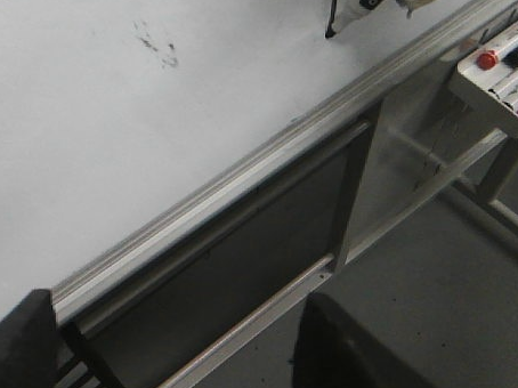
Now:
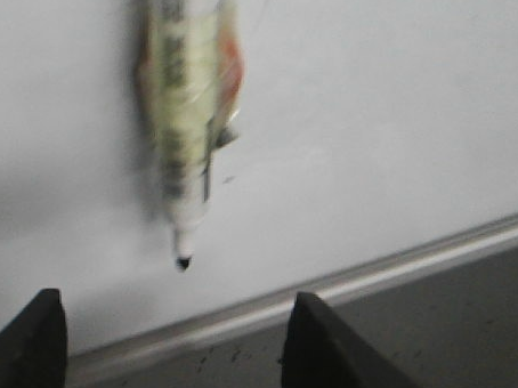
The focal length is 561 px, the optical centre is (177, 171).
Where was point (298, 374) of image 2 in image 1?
on the gripper
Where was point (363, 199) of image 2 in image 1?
[100, 170]
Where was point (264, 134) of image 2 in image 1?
out of view
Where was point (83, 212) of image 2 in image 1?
out of view
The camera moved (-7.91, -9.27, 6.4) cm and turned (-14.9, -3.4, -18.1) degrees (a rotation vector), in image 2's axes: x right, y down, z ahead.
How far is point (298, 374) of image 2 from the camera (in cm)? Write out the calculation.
Match in image 1: it moves with the camera, so can't triangulate
Estimated depth: about 10.4 cm
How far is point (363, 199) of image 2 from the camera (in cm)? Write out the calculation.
Match in image 1: (100, 170)
Lens distortion: small
Without the rotation = (100, 170) rotated by (14.9, 3.4, 18.1) degrees = (159, 4)
Shift in x = 159 - 363 = -204 px
Pixels from centre = 159 - 177 = -18 px
Depth = (focal length * move right - pixels from centre * move ahead) / shift = (561 * (-7.91) - (-18) * 6.4) / (-204) = (-4437.51 - (-115.2)) / (-204) = -4322.31 / (-204) = 21.2 cm
